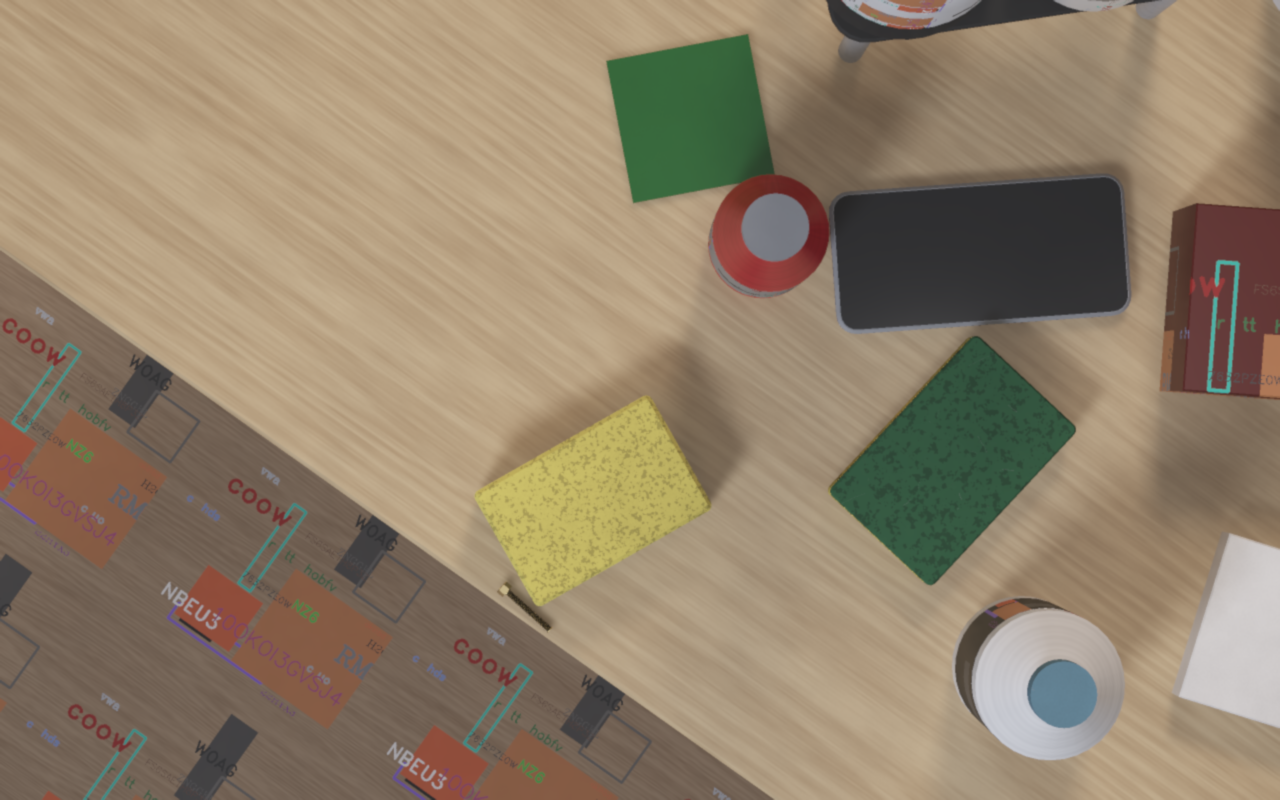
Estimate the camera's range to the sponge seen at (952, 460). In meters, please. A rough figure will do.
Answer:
1.5 m
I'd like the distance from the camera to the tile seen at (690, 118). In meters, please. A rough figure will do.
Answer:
1.5 m
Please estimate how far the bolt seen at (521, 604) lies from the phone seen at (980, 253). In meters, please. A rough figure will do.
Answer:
0.3 m
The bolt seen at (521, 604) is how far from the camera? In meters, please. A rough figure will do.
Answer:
1.5 m
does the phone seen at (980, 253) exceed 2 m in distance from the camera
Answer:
no
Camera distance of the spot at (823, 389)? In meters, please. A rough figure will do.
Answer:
1.5 m
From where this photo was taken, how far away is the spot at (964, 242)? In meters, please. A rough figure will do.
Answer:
1.5 m
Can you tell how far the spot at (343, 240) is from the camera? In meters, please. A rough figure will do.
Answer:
1.5 m
